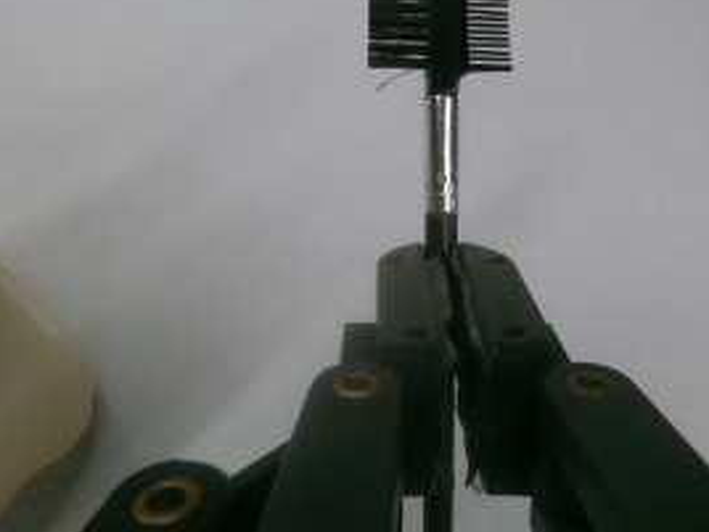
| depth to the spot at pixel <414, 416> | 3 inches |
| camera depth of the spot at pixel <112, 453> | 7 inches |
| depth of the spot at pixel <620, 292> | 8 inches |
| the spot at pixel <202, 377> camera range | 7 inches |
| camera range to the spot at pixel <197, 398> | 7 inches |
